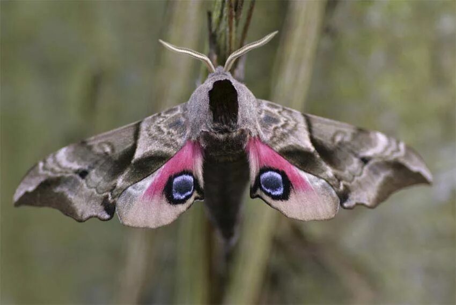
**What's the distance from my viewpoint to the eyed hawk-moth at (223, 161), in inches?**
5.3

